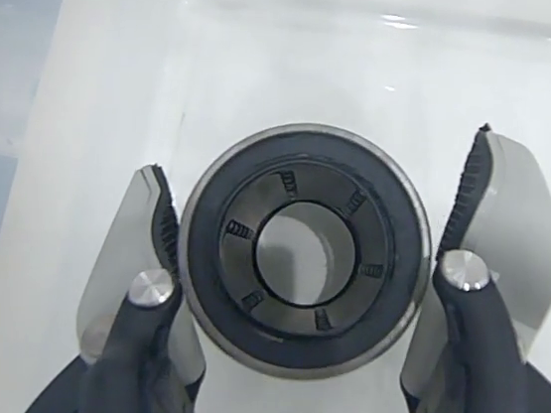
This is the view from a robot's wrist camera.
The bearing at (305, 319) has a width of 51 mm.
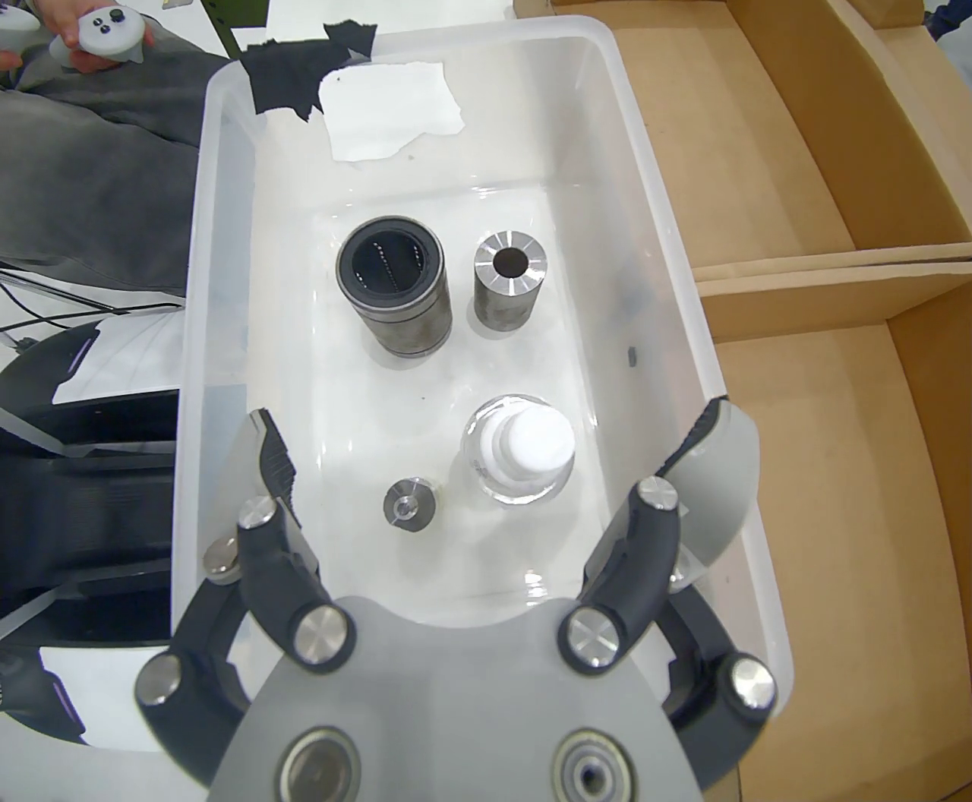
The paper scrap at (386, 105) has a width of 48 mm.
